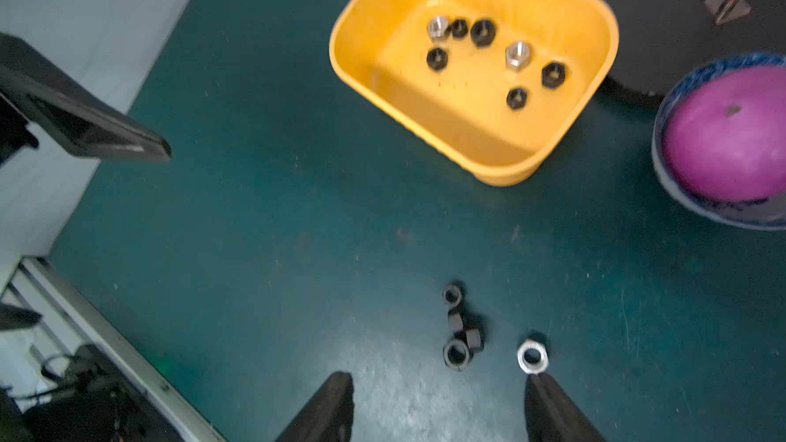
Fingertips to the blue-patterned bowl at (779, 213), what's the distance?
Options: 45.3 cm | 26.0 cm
26.0 cm
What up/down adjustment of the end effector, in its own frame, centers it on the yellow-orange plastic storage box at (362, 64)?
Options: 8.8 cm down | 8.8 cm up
8.8 cm up
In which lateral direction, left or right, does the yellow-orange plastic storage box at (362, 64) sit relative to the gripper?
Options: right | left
left
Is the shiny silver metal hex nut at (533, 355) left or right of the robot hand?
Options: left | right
right
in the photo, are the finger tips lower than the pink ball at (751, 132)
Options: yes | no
yes
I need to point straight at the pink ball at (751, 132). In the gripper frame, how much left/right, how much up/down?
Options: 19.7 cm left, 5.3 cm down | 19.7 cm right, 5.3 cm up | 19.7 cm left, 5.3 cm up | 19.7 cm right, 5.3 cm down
19.7 cm right, 5.3 cm up
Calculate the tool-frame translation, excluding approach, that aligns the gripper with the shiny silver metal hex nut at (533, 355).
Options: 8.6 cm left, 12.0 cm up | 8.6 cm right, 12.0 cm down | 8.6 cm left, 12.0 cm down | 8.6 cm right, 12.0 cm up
8.6 cm right, 12.0 cm down
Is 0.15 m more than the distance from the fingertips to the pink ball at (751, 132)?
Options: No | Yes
No
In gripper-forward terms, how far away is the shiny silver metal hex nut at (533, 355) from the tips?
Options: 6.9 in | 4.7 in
4.7 in
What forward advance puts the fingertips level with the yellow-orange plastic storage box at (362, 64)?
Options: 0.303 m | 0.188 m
0.303 m
